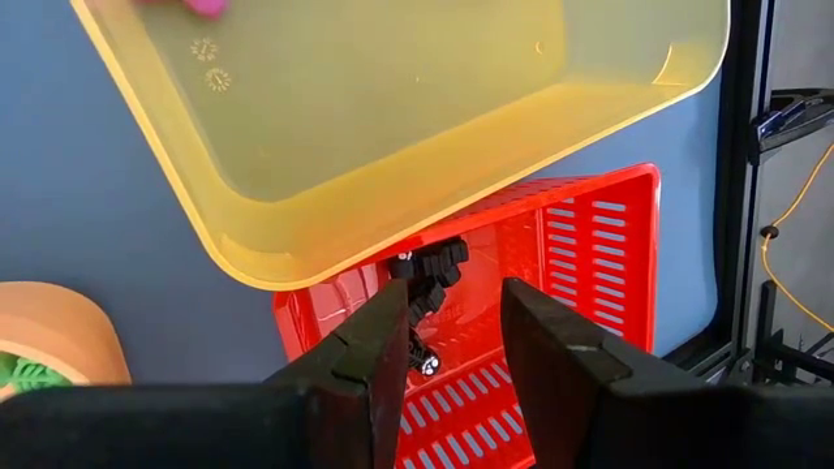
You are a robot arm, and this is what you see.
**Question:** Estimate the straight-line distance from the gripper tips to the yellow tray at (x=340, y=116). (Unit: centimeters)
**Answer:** 9 centimeters.

